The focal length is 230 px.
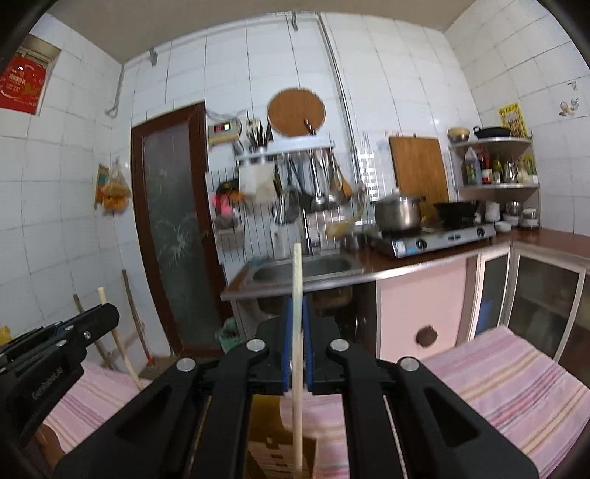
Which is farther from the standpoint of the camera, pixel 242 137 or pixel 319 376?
pixel 242 137

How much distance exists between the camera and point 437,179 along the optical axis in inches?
52.41

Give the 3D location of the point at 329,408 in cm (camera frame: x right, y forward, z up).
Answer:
(4.8, 25.2, -23.3)

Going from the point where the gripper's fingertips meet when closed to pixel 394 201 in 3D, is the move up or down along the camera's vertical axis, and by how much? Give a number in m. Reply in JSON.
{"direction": "up", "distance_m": 0.226}

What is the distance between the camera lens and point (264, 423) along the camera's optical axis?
0.124m

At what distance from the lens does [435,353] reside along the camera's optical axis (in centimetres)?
99.9

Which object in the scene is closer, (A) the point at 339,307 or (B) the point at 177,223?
(A) the point at 339,307

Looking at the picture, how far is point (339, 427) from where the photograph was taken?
216 millimetres

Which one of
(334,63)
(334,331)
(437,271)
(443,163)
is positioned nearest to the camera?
(334,331)

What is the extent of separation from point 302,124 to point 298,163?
271 mm

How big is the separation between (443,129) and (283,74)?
1251 mm

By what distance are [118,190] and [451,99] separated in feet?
8.782

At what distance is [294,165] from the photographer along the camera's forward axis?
1275 mm

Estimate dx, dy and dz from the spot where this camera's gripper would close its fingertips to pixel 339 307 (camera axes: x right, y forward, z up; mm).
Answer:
(193, 836, -253)

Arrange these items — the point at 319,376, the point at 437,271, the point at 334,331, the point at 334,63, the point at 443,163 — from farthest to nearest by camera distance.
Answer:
the point at 443,163
the point at 334,63
the point at 437,271
the point at 334,331
the point at 319,376

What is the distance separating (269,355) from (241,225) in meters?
1.341

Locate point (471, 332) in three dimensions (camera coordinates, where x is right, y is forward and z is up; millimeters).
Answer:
(981, 911, -508)

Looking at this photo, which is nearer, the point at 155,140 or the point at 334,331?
the point at 334,331

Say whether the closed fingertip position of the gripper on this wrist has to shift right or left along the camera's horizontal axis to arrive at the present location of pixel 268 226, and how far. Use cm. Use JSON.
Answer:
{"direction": "left", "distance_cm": 16.6}

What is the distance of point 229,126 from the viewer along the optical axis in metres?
1.258

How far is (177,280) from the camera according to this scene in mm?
1450

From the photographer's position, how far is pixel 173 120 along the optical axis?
1270mm

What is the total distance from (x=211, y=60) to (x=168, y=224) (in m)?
1.267

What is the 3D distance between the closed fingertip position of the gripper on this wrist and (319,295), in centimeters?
82.5

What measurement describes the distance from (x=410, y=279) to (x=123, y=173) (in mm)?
1958

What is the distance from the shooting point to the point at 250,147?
49.79 inches

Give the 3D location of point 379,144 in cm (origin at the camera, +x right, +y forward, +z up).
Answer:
(54.9, 132.2, 63.7)
